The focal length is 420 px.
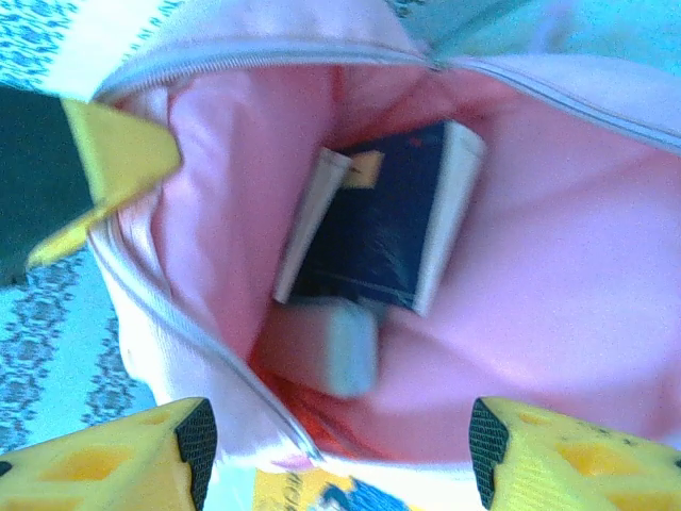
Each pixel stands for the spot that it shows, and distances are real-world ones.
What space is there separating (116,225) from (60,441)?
0.102 m

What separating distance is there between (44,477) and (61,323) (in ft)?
2.377

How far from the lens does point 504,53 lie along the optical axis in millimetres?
413

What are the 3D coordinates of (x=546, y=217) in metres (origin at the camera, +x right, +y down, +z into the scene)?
(0.119, -0.025, 0.241)

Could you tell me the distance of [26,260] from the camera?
12.9 centimetres

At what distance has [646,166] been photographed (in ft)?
0.728

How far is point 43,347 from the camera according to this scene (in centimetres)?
63.6

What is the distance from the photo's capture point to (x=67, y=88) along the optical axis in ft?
2.104

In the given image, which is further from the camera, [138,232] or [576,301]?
[576,301]

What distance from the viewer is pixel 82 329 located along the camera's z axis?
67.8cm

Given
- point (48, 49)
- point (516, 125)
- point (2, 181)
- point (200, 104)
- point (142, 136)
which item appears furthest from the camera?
point (48, 49)

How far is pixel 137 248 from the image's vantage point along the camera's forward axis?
6.21 inches

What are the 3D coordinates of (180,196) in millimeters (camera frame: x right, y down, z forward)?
(-64, -25, 166)

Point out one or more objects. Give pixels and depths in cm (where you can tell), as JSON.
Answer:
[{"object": "dark blue book", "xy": [383, 224]}, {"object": "bag", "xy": [553, 277], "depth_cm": 23.3}]

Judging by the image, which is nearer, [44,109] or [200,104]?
[44,109]

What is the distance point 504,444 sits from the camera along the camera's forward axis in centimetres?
7.6

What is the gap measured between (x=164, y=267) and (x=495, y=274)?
182 mm

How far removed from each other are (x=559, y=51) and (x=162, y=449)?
1.423 ft
